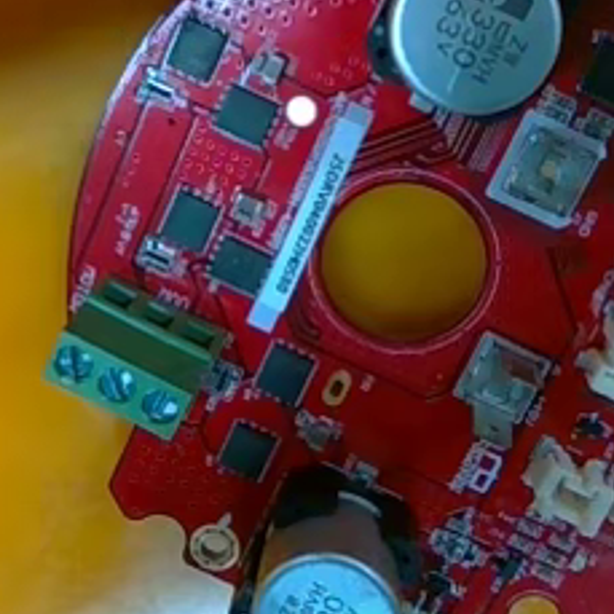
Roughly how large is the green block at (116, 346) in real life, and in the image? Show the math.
Physical span ≈ 1.5 cm
Endpoints: (69, 323), (199, 387)
Span in the image = √((199 − 69)² + (387 − 323)²) = 145 px
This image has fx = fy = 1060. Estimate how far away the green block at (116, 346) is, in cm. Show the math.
Depth = focal length × physical span ÷ span in the image = 1060 × 1.5 ÷ 145 = 11.0 cm
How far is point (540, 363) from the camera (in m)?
0.116
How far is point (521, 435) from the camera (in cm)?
12.0
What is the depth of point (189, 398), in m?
0.109
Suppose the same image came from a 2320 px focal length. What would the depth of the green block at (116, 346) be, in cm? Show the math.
Depth = focal length × physical span ÷ span in the image = 2320 × 1.5 ÷ 145 = 24.0 cm
